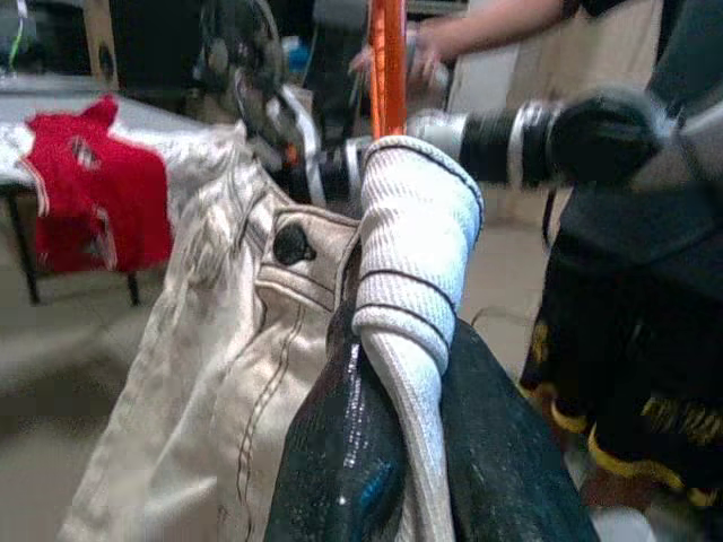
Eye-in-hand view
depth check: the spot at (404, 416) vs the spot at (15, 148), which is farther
the spot at (15, 148)

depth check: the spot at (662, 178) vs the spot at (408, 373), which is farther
the spot at (662, 178)

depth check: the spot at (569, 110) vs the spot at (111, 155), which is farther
the spot at (111, 155)

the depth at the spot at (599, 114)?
31.5 cm

